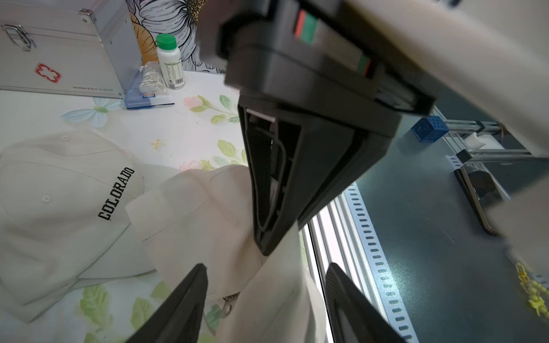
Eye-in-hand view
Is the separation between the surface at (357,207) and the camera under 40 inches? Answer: Yes.
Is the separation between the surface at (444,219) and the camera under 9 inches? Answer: No.
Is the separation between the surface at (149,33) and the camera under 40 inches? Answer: Yes.
